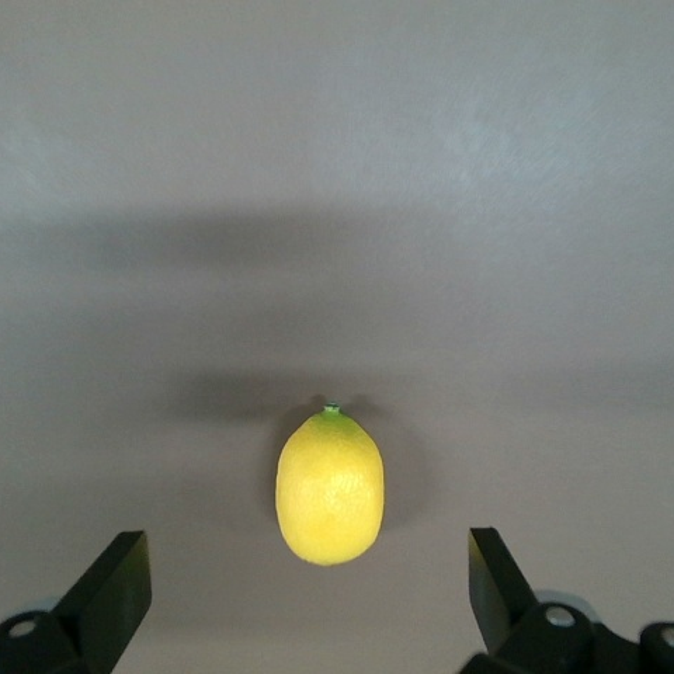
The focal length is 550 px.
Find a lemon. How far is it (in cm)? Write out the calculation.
Position in the image: (329, 494)
Opposite edges: (329, 403), (329, 565)
Span in pixels = 565 - 403 = 162 px
Real span ≈ 8.8 cm
Depth = focal length * real span / span in pixels = 550 * 8.8 / 162 = 29.9 cm
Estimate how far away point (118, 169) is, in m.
0.299
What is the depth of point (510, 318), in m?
0.308
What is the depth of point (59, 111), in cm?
29.3
